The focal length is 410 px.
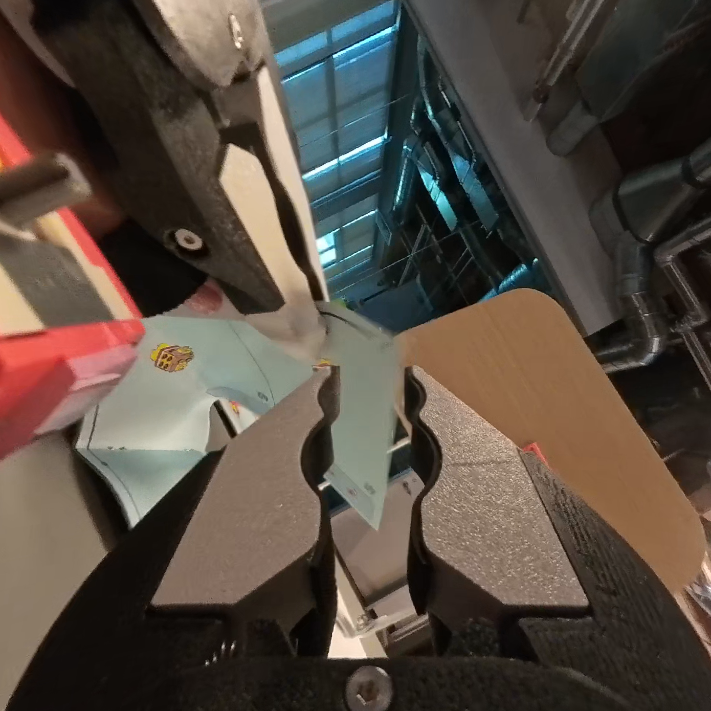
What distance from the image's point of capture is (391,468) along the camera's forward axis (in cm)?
397.0

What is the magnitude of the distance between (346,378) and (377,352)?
23 mm

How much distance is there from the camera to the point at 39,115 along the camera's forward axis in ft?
0.272

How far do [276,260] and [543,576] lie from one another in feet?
0.334

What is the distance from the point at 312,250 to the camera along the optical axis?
0.157m

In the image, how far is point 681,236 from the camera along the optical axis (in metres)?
2.280

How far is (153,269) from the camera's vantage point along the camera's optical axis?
0.364 feet

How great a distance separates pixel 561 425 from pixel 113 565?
424 mm

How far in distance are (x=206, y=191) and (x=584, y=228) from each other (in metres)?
3.299

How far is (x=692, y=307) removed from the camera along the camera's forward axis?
7.867ft

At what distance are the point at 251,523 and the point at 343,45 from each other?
16.294 feet

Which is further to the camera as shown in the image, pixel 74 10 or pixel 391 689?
pixel 74 10

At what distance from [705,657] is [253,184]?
0.128 meters

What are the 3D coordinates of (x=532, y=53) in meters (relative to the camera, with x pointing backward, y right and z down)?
(-3.052, 1.221, -2.014)

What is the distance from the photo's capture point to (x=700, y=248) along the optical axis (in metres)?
2.402

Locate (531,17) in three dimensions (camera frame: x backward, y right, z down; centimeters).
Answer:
(-308.3, 121.0, -226.1)

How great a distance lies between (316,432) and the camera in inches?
3.96

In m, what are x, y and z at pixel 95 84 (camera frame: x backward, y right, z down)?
(-0.073, -0.041, -0.041)

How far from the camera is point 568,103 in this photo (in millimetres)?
2879
